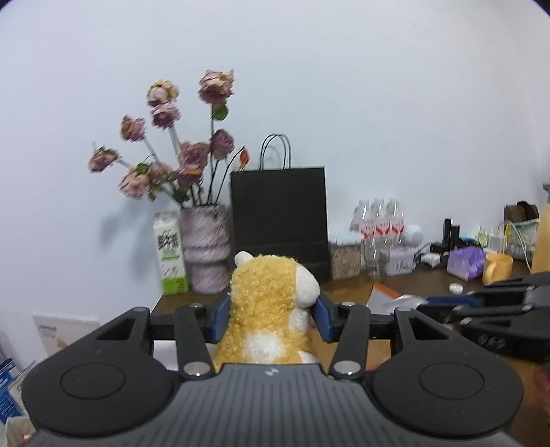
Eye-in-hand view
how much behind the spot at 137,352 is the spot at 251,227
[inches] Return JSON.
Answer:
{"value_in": 24.3}
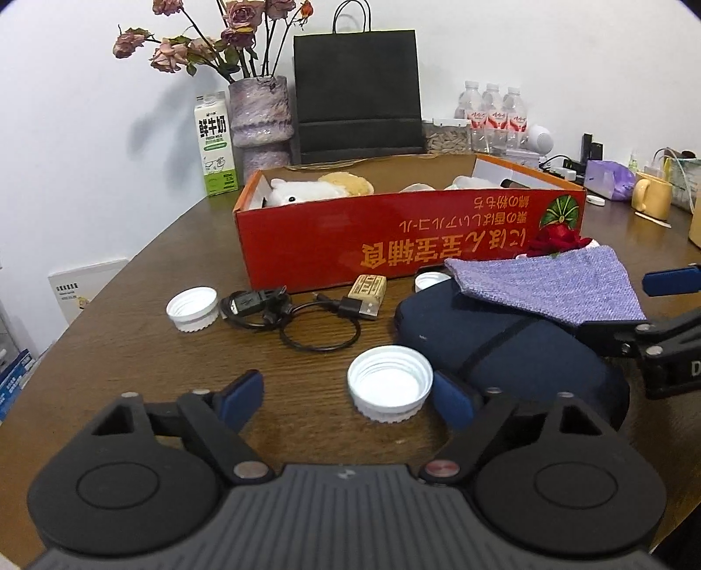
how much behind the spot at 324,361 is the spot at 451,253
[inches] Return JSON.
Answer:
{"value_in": 2.7}
